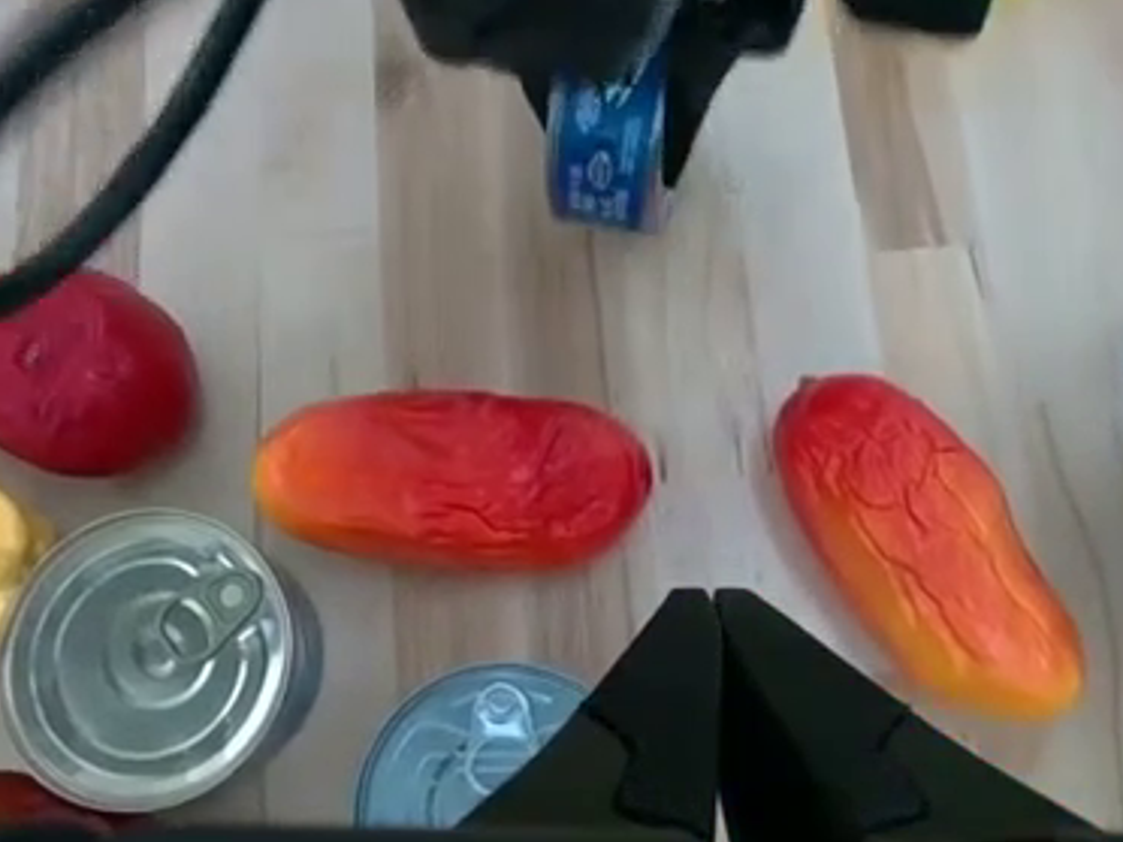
**How much jaw opening does the can near (158, 665) require? Reply in plain English.**
Probably around 8.8 centimeters.

